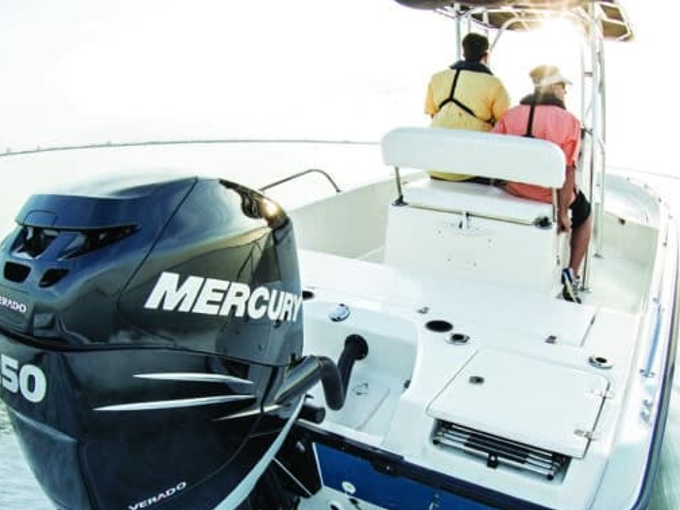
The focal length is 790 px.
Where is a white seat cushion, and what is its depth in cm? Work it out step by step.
Pixel: (476, 155)
Endpoints: (382, 142), (564, 165)
Apparent size = √((564 - 382)² + (165 - 142)²) = 183 px
Real size ≈ 87.5 cm
Depth = focal length × real size / apparent size = 790 × 87.5 / 183 = 377.7 cm
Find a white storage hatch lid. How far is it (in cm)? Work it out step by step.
Pixel: (525, 401)
Endpoints: (441, 390), (599, 410)
Apparent size = √((599 - 441)² + (410 - 390)²) = 159 px
Real size ≈ 58.4 cm
Depth = focal length × real size / apparent size = 790 × 58.4 / 159 = 290.2 cm
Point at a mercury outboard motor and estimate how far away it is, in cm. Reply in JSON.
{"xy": [154, 367], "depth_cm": 221.8}
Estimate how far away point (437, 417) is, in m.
2.826
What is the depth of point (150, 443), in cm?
226.0
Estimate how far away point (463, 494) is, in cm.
267.6
